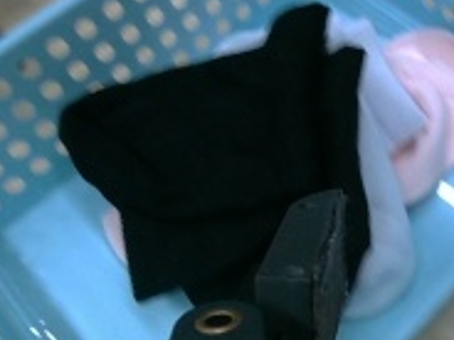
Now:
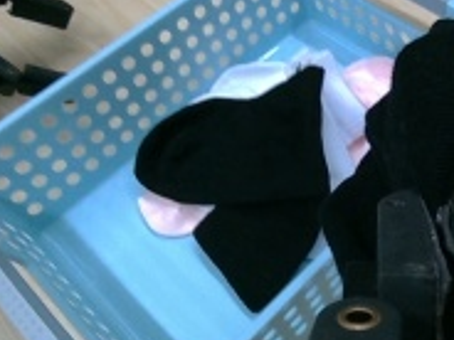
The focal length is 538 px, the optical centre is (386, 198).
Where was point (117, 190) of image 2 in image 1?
[75, 200]
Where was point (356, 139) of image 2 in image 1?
[401, 144]
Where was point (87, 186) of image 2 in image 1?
[36, 194]
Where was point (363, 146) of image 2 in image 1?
[413, 155]
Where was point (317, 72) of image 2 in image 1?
[355, 53]
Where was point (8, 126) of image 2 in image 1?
out of view
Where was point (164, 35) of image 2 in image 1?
out of view
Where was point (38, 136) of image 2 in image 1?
out of view
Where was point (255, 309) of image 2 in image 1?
out of view
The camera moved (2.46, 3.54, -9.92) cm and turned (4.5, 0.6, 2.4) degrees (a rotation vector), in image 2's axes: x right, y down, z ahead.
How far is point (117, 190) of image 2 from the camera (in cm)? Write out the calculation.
Same point in image 1: (75, 200)
Lens distortion: small
Without the rotation = (75, 200) rotated by (-4.5, -0.6, -2.4) degrees = (67, 256)
Shift in y = 256 − 190 = 66 px
Pixels from centre = 256 − 198 = 58 px
Depth = (focal length × move down − pixels from centre × move ahead) / shift = (538 × 3.54 − 58 × (-9.92)) / 66 = (1904.52 − (-575.36)) / 66 = 2479.88 / 66 = 37.6 cm
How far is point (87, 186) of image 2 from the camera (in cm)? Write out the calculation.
Same point in image 1: (36, 194)
Lens distortion: small
Without the rotation = (36, 194) rotated by (-4.5, -0.6, -2.4) degrees = (28, 251)
Shift in y = 251 − 186 = 65 px
Pixels from centre = 251 − 198 = 53 px
Depth = (focal length × move down − pixels from centre × move ahead) / shift = (538 × 3.54 − 53 × (-9.92)) / 65 = (1904.52 − (-525.76)) / 65 = 2430.28 / 65 = 37.4 cm
